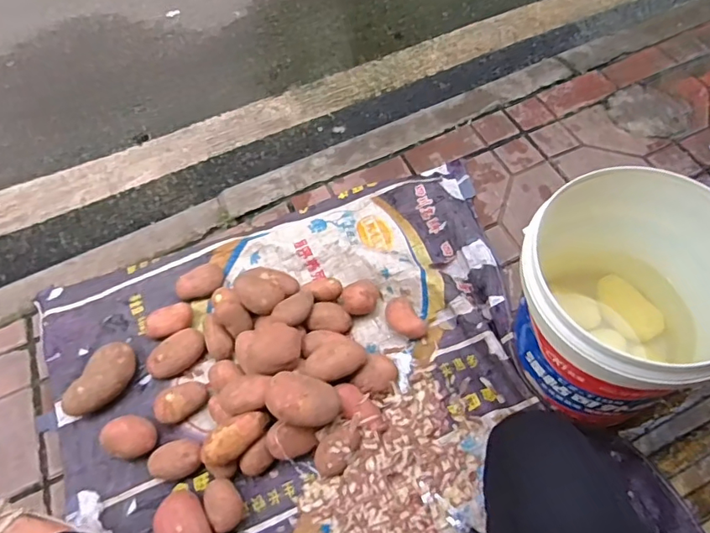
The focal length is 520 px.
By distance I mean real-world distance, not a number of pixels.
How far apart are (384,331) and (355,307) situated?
3.05 inches

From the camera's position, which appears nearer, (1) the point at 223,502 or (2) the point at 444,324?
(1) the point at 223,502

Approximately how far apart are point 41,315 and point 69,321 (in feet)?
0.224

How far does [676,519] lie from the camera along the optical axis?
78.6 cm

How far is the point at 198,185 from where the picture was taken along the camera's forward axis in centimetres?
138.2

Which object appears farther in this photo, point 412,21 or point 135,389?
point 412,21

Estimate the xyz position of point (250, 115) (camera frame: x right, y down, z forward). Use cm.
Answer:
(-29.2, -42.8, 148.2)

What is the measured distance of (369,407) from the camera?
943 millimetres

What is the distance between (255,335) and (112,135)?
873 mm

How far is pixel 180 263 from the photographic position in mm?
1189

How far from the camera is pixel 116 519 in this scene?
0.932m

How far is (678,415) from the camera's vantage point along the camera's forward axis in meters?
0.895

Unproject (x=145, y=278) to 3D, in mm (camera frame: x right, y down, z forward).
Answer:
(-457, 24, 1183)

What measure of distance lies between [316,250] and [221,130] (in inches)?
22.08

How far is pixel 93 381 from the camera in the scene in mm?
996

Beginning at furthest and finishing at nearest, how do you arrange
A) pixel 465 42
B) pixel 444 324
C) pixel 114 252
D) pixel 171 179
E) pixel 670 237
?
1. pixel 465 42
2. pixel 171 179
3. pixel 114 252
4. pixel 444 324
5. pixel 670 237

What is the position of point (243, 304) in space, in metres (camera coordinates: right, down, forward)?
(-0.213, 0.072, 1.031)

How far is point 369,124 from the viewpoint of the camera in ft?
4.716

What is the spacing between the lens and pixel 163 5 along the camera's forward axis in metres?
1.760

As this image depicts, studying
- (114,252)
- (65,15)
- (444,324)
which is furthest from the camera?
(65,15)

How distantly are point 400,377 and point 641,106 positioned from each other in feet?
3.060

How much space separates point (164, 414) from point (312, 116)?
0.875 m

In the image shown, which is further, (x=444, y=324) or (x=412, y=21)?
(x=412, y=21)
